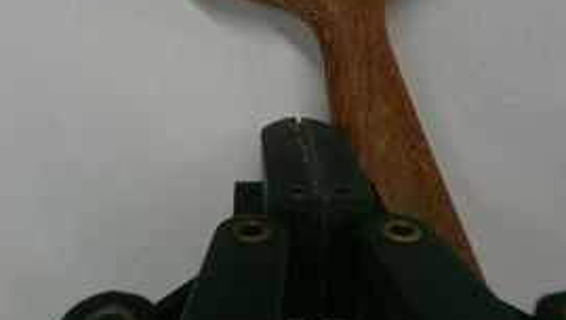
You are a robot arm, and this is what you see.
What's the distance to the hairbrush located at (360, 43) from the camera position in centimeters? 11.3
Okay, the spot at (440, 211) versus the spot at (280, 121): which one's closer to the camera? spot at (440, 211)
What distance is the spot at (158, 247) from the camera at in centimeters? 11.4
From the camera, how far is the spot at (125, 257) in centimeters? 11.4
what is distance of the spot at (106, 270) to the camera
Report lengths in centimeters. 11.3
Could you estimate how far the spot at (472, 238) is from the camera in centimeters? 11.3
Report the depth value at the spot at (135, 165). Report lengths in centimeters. 11.9
